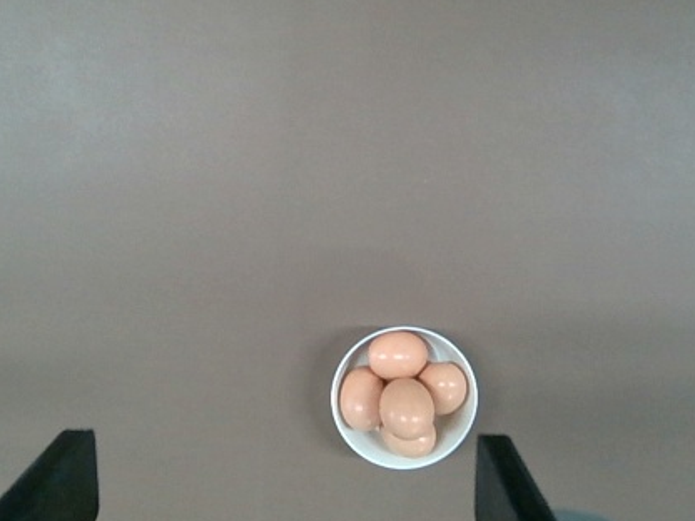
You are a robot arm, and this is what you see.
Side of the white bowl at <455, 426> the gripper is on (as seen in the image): left
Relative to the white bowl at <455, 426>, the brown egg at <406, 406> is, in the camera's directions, 4.4 centimeters to the left, 2.7 centimeters up and 3.4 centimeters back.
